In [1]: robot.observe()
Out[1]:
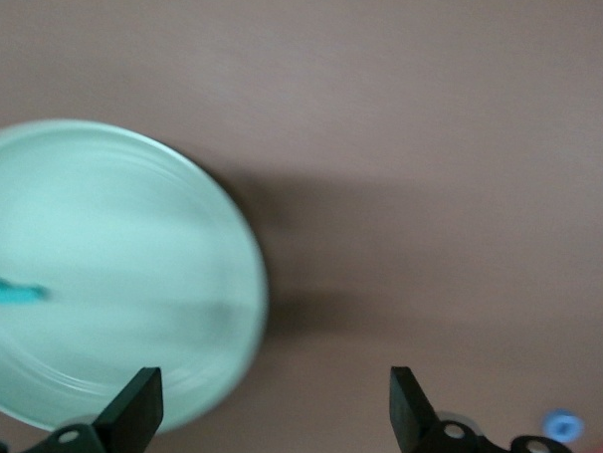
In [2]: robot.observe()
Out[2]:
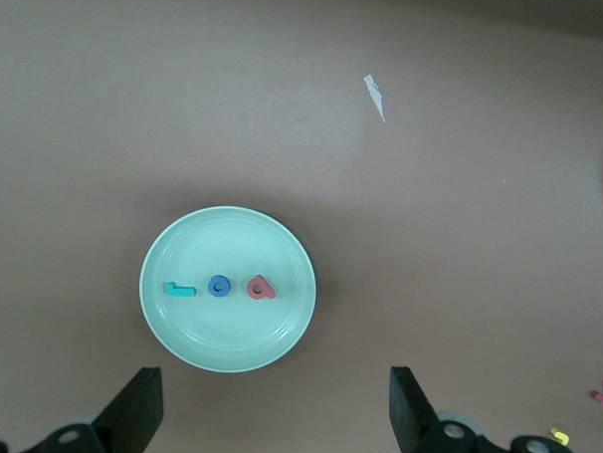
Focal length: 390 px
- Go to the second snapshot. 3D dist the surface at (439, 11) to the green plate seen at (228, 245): 13.8 in
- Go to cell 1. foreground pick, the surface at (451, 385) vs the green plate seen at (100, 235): the green plate seen at (100, 235)
